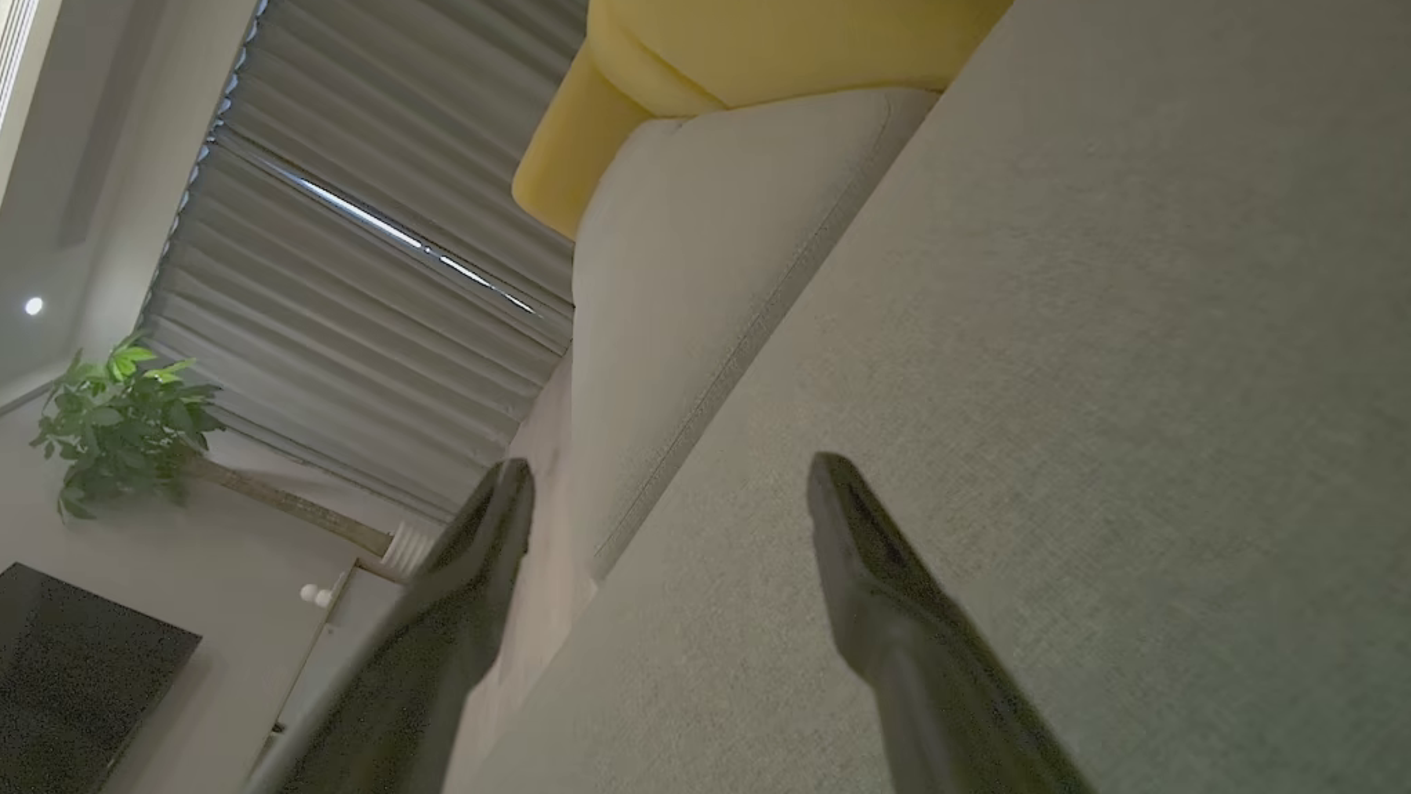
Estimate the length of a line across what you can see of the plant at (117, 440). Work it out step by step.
Physical size ≈ 77.1 cm
Endpoints: (74, 517), (162, 361)
Apparent size = sqrt((162 - 74)^2 + (517 - 361)^2) = 179 px
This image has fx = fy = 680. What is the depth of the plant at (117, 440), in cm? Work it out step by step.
Depth = focal length * physical size / apparent size = 680 * 77.1 / 179 = 292.9 cm
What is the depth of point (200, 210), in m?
3.398
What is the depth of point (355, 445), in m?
3.950
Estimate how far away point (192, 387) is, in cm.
307.4
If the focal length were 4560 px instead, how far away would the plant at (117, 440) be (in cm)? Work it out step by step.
Depth = focal length * physical size / apparent size = 4560 * 77.1 / 179 = 1964.1 cm
